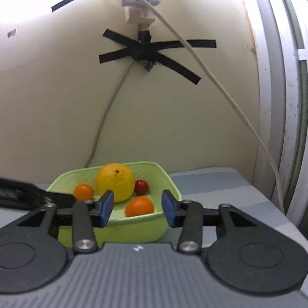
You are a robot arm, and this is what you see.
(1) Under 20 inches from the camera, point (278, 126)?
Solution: Yep.
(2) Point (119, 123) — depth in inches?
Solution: 13.4 inches.
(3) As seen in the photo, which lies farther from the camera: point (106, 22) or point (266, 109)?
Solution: Point (266, 109).
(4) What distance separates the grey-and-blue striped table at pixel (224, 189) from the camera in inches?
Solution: 11.2 inches.
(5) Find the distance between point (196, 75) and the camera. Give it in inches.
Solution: 12.5 inches.
